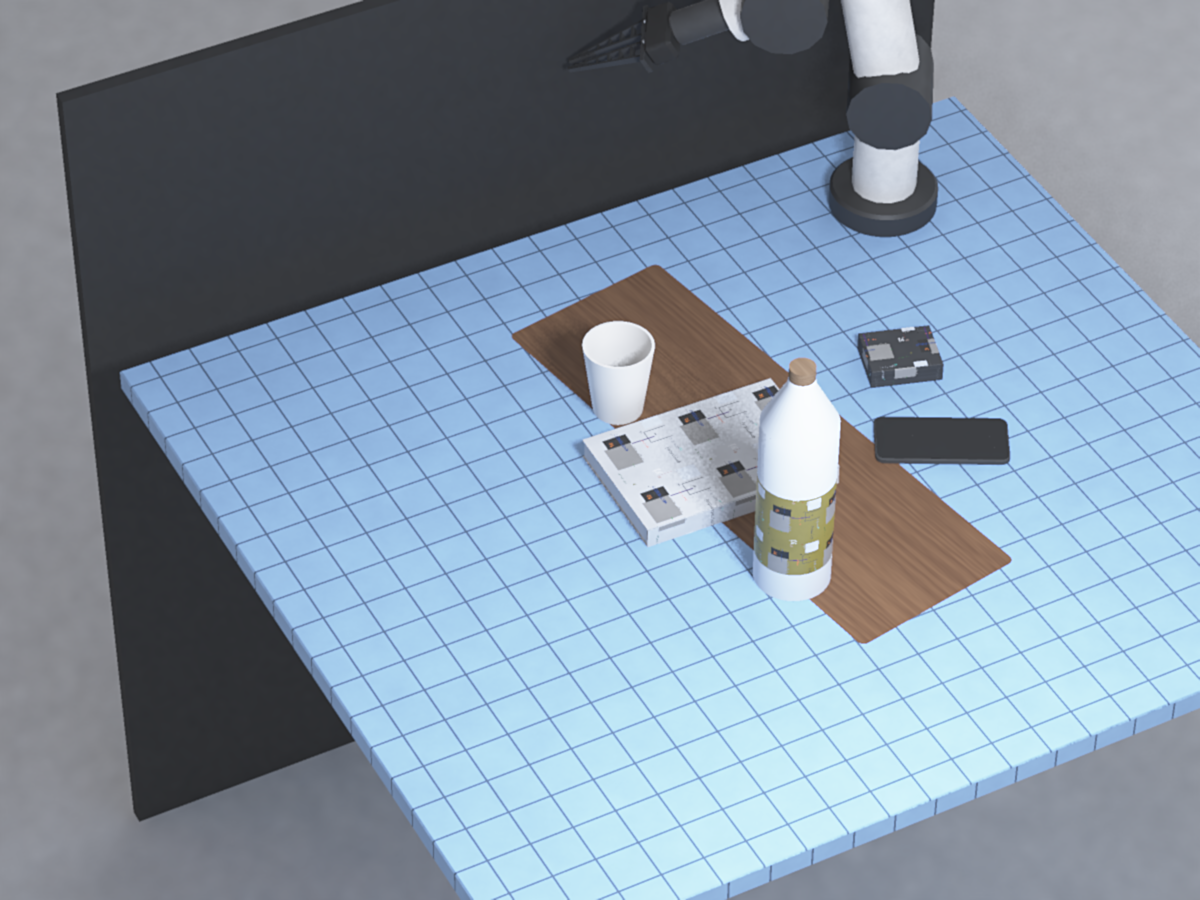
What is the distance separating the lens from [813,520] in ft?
14.386

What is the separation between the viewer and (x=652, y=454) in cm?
460.2

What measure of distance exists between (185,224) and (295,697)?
0.866m

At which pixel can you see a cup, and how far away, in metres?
(618,370), 4.605 metres

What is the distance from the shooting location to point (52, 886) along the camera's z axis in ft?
17.357

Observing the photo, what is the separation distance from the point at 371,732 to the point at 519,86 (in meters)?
0.953

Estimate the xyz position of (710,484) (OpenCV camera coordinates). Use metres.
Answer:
(0.127, 0.040, 4.565)

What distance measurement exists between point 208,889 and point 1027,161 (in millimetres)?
1975

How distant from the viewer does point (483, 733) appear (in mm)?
4312

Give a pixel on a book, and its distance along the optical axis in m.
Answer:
(684, 464), 4.589 m

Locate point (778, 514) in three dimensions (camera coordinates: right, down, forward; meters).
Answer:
(0.196, 0.071, 4.381)

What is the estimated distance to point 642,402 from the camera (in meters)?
4.675

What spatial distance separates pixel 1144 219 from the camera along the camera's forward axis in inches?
249.44

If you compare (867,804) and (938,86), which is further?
(938,86)

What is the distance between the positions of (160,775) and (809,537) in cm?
129.2

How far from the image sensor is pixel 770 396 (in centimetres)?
467.7

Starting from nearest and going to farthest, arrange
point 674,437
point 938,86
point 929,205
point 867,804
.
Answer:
1. point 867,804
2. point 674,437
3. point 929,205
4. point 938,86

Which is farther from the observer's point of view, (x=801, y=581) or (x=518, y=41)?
(x=518, y=41)

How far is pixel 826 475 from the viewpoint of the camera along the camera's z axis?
4.350 metres
